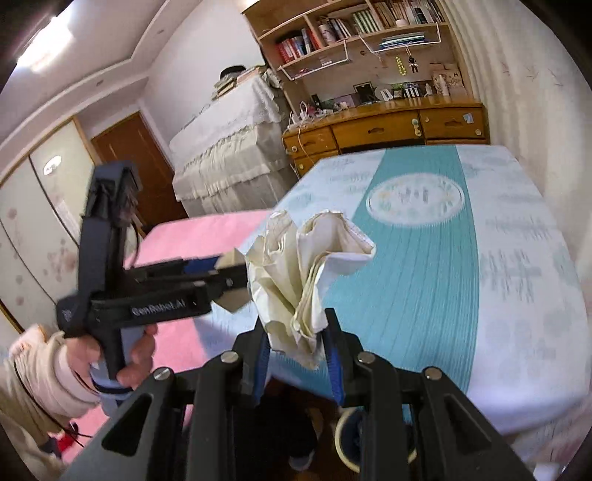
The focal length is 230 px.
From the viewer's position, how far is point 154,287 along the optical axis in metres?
0.118

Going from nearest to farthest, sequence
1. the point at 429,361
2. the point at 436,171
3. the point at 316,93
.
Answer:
the point at 429,361
the point at 436,171
the point at 316,93

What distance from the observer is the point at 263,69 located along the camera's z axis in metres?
1.096

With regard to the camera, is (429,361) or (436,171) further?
(436,171)

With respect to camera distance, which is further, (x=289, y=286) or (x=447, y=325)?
(x=447, y=325)

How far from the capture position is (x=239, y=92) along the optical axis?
1224 millimetres

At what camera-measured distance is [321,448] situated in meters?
0.581

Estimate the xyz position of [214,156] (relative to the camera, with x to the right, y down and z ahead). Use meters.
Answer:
(-0.626, -0.758, 1.532)

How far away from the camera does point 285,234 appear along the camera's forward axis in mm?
107

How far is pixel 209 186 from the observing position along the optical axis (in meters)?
1.725

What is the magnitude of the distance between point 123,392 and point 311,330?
0.176m

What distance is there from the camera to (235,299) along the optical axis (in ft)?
0.548

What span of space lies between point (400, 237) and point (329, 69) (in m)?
1.465

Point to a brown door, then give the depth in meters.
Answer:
[147, 161], 2.501 meters

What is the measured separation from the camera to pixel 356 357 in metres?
0.081

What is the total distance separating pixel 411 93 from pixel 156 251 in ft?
5.987

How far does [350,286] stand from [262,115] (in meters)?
1.362

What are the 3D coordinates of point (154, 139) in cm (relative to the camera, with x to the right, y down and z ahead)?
(-205.0, -167.9, 249.4)
